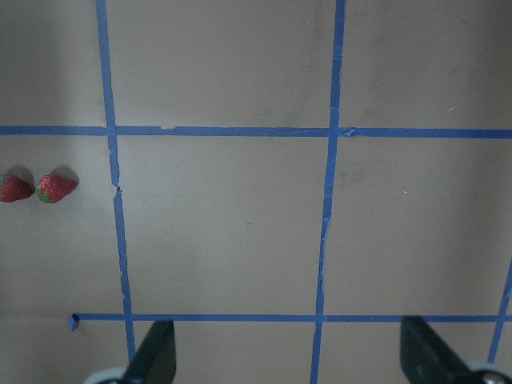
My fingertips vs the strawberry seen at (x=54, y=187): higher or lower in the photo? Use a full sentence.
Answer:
In the photo, the fingertips appear lower than the strawberry seen at (x=54, y=187).
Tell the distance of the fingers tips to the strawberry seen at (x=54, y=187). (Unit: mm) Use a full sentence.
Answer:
The gap between the jaw tips and the strawberry seen at (x=54, y=187) is about 335 mm.
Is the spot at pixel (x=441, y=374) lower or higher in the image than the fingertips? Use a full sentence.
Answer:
In the image, the spot at pixel (x=441, y=374) appears lower than the fingertips.
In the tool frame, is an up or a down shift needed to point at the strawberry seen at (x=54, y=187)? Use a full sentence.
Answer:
For pointing at the strawberry seen at (x=54, y=187), the required vertical shift in the gripper frame is up.
